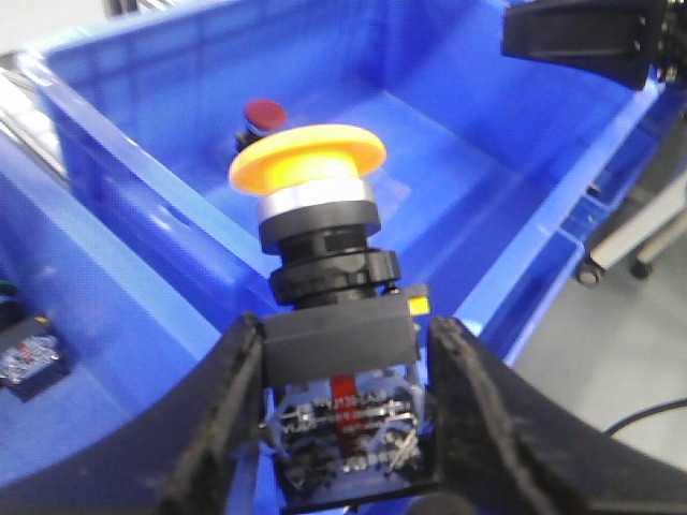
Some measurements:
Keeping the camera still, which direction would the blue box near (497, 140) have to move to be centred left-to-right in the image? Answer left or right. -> Left.
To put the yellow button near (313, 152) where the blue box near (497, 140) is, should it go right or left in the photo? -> Right.
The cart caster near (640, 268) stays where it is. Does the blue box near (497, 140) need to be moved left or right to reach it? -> Right.
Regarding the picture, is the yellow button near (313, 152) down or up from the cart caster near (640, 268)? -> Up.
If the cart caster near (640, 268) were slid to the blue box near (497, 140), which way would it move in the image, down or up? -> Up.
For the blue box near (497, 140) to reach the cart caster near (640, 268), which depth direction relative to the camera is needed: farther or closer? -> Farther.
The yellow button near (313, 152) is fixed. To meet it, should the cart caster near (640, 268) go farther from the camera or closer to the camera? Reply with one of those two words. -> Closer.
